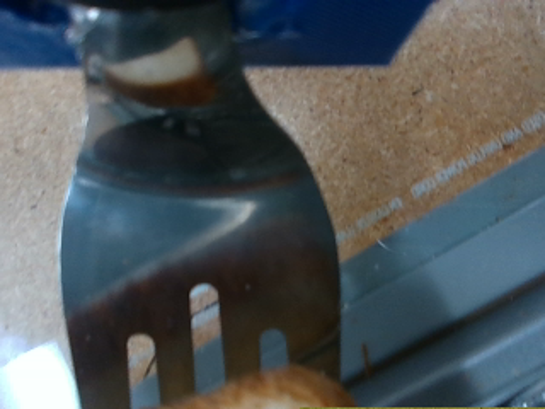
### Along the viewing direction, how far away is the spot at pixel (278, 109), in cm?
Approx. 18.7 centimeters

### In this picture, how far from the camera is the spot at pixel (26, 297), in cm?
Approx. 20.7 centimeters

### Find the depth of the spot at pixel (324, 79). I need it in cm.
Approx. 18.3 centimeters

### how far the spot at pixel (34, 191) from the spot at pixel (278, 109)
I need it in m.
Approx. 0.099 meters

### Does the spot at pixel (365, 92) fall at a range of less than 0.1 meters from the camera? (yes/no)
No

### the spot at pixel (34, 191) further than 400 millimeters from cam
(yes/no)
No

